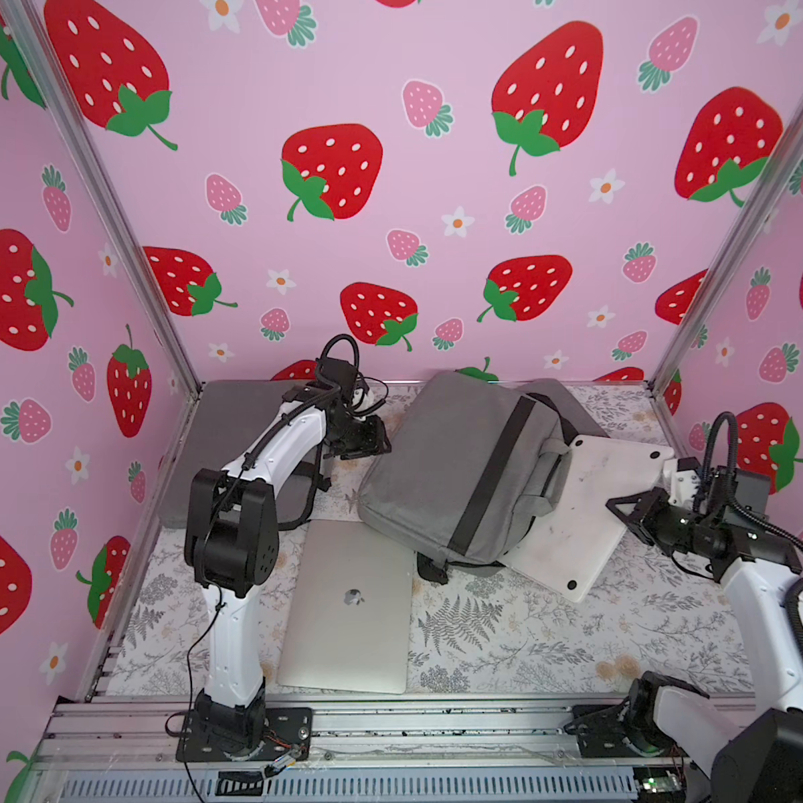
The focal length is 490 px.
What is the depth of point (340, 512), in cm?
100.9
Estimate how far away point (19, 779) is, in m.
0.714
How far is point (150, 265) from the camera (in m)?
1.012
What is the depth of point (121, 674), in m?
0.820
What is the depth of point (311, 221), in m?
0.951
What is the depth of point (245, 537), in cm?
54.4
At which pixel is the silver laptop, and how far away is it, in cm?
(348, 624), 87.2 cm
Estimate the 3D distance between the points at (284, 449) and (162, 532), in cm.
52.8
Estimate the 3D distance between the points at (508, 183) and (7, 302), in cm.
82.7
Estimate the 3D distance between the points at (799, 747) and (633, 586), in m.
0.532
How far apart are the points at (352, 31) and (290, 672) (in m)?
1.021
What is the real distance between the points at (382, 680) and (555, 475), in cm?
48.1
